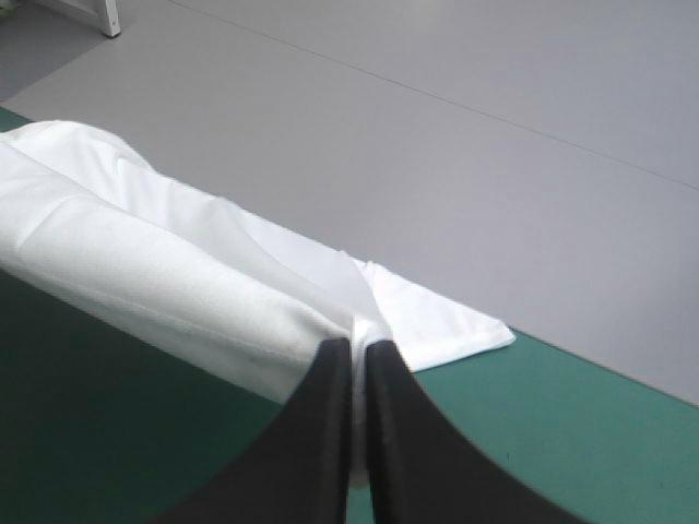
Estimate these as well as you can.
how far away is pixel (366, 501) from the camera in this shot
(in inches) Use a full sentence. Pixel (366, 501) sits 18.2 inches from the camera.
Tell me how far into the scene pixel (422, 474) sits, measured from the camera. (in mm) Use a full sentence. Pixel (422, 474) sits 69 millimeters from the camera.
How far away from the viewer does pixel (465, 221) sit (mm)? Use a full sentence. The z-distance from the camera to pixel (465, 221) is 730 millimeters.
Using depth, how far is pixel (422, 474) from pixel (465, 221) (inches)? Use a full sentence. A straight line from pixel (422, 474) to pixel (465, 221) would be 26.8 inches long.
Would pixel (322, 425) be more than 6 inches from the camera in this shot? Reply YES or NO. NO.
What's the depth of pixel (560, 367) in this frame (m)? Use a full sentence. Pixel (560, 367) sits 0.581 meters from the camera.
